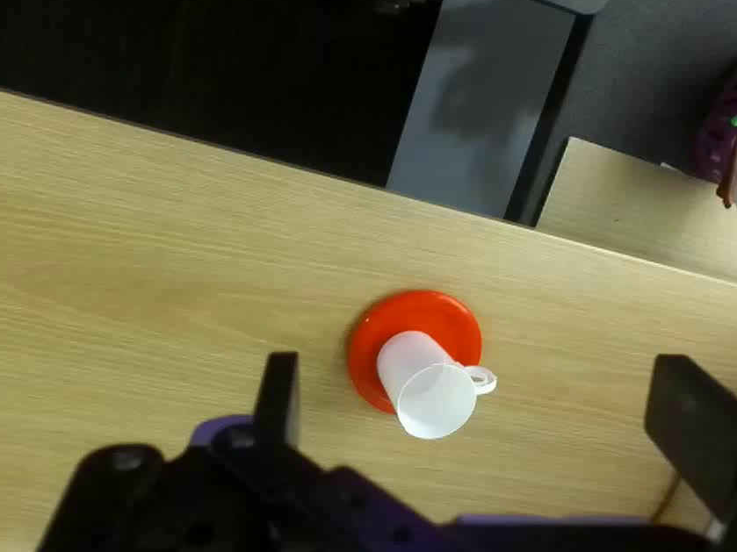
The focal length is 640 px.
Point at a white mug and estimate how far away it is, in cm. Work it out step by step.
Position in the image: (434, 386)
Opposite edges: (377, 360), (471, 414)
Apparent size = √((471 − 377)² + (414 − 360)²) = 108 px
Actual size ≈ 10.0 cm
Depth = focal length × actual size ÷ apparent size = 640 × 10.0 ÷ 108 = 59.3 cm
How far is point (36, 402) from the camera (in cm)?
57.0
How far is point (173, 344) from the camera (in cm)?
57.9
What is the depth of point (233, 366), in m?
0.601
